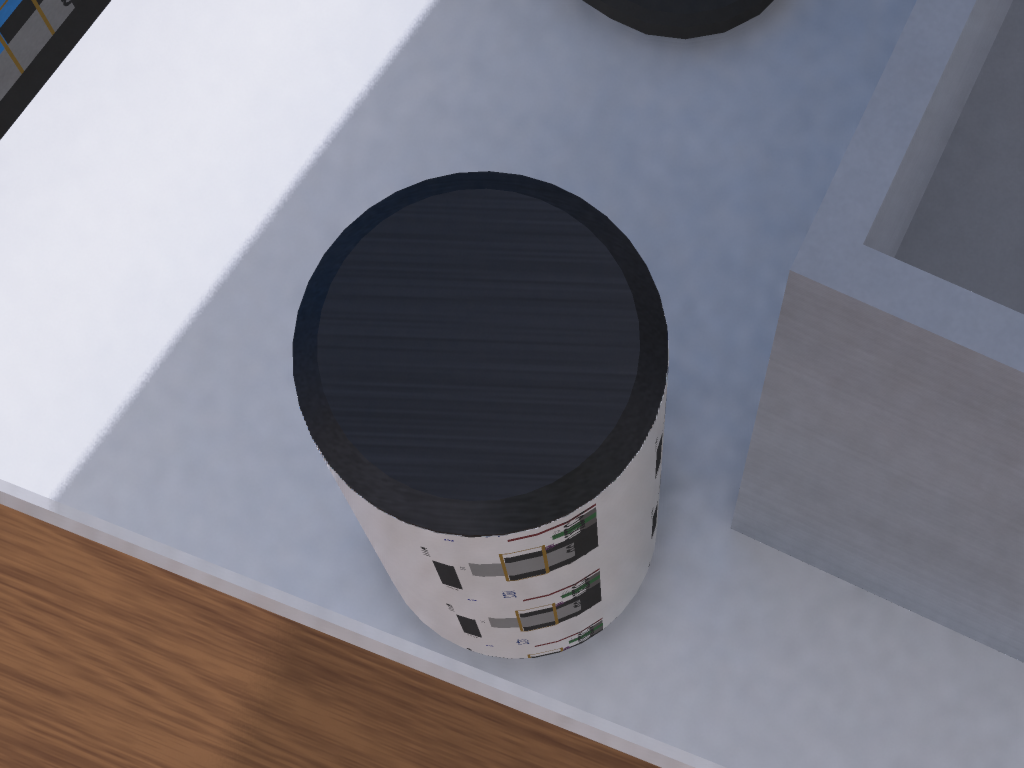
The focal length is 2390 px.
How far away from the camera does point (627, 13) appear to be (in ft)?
1.570

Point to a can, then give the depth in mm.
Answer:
(492,405), 330 mm

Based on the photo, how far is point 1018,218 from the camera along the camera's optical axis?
0.470m

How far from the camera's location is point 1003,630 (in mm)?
433

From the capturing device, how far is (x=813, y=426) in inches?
14.20

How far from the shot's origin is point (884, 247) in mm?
383

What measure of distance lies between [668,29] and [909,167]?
0.502 ft

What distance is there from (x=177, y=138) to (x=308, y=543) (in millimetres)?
88

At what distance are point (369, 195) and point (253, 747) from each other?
79.3 centimetres

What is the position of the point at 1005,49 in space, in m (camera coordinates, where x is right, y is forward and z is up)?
(0.099, 0.479, 0.067)

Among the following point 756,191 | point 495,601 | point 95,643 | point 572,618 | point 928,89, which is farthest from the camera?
point 95,643

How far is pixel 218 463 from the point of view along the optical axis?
46.8cm

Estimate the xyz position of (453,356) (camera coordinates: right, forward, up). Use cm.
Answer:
(-0.8, 33.2, 0.4)

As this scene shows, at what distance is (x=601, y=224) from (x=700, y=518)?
134 mm

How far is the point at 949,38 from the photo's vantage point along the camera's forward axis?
30.2 centimetres

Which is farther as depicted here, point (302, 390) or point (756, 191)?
point (756, 191)

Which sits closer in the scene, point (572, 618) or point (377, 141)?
point (572, 618)

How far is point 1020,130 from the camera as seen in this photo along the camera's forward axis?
0.474m
